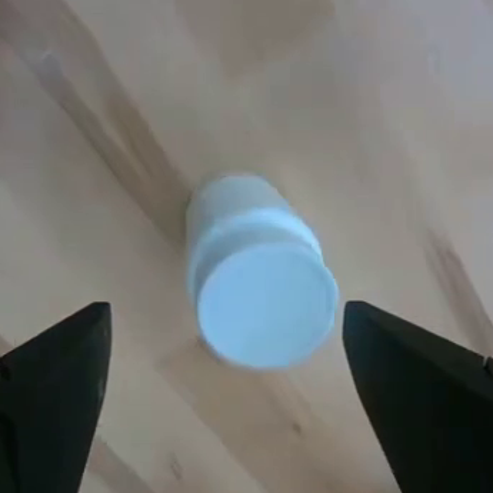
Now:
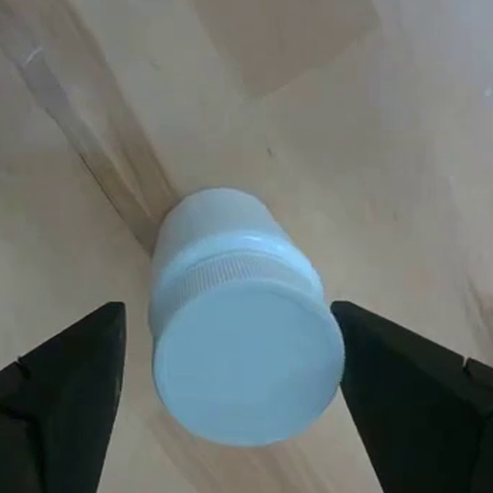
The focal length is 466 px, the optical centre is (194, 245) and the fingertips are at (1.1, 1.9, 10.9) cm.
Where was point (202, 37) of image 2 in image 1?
[186, 35]
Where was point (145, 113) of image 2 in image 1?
[143, 102]
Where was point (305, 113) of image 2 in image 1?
[278, 94]
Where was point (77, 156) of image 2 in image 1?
[88, 142]
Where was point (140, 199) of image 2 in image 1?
[146, 177]
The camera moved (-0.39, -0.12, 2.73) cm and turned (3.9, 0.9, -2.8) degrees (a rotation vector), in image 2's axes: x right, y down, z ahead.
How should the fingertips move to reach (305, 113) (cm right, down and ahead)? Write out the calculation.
In image 1: (278, 94)
Lens distortion: small
Without the rotation = (278, 94) rotated by (-3.9, -0.9, 2.8) degrees = (275, 133)
Parallax in x = 275 − 305 = -30 px
Pixels from centre = 275 − 194 = 81 px
Depth = (focal length × move right − pixels from centre × move ahead) ÷ parallax = (466 × (-0.39) − 81 × 2.73) ÷ (-30) = (-181.74 − 221.13) ÷ (-30) = -402.87 ÷ (-30) = 13.4 cm
Right of the camera = (x − centre x) × depth ÷ focal length = (305 − 194) × 13.4 ÷ 466 = 3.2 cm
Down from the camera = (y − centre y) × depth ÷ focal length = (113 − 245) × 13.4 ÷ 466 = -3.8 cm
Offset = (right, down, depth) − fingertips = (3.2, -3.8, 13.4) − (1.1, 1.9, 10.9) = (2.1, -5.7, 2.5) cm
Between the fingers? no
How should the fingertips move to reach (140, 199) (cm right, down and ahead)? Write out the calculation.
In image 1: (146, 177)
Lens distortion: small
Without the rotation = (146, 177) rotated by (-3.9, -0.9, 2.8) degrees = (142, 207)
Parallax in y = 207 − 199 = 8 px, too small to triangulate
Estimated depth ≈ 14.7 cm
Right of the camera = (x − centre x) × depth ÷ focal length = (140 − 194) × 14.7 ÷ 466 = -1.7 cm
Down from the camera = (y − centre y) × depth ÷ focal length = (199 − 245) × 14.7 ÷ 466 = -1.5 cm
Offset = (right, down, depth) − fingertips = (-1.7, -1.5, 14.7) − (1.1, 1.9, 10.9) = (-2.8, -3.4, 3.8) cm
Between the fingers? no
